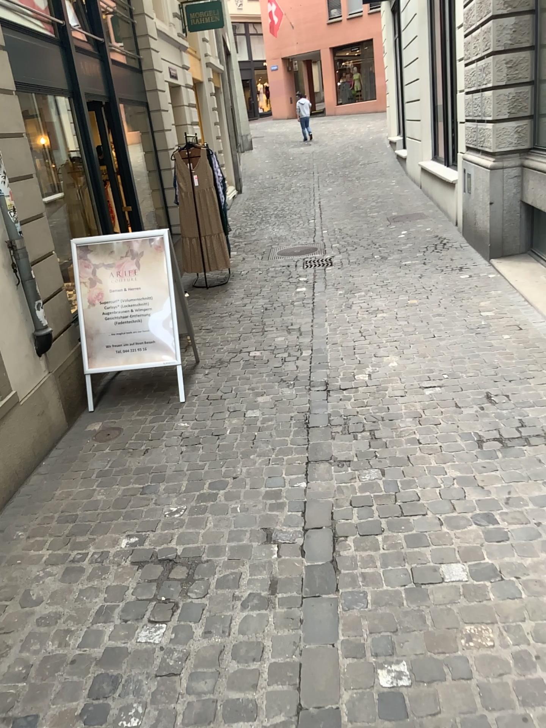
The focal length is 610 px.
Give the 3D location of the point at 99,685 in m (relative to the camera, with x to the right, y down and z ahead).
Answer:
(-0.54, 1.04, 1.91)

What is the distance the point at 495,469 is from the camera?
281 cm

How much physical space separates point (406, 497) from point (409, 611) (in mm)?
686

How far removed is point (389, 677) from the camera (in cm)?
181

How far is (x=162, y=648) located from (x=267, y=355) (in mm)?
2837

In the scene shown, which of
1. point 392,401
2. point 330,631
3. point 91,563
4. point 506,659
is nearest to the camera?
point 506,659

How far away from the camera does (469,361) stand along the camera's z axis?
4094mm

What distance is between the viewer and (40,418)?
344cm

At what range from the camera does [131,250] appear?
4.08 meters

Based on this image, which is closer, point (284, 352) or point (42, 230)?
point (42, 230)

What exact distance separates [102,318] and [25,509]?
1520 millimetres

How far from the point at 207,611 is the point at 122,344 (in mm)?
2283

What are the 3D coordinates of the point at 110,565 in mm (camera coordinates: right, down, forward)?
(-657, 858, 2482)

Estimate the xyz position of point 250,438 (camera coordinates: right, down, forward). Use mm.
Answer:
(-121, 463, 3428)

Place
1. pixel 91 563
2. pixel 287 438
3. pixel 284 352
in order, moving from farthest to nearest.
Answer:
pixel 284 352 > pixel 287 438 > pixel 91 563

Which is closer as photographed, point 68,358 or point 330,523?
point 330,523

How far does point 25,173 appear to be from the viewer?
350 centimetres

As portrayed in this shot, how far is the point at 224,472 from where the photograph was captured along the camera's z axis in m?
3.10

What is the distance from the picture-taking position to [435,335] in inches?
182

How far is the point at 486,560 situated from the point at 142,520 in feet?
4.85

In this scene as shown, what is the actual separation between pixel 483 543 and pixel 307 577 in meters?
0.69

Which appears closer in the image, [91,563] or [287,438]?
[91,563]

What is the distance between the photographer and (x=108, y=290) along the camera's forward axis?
4094mm
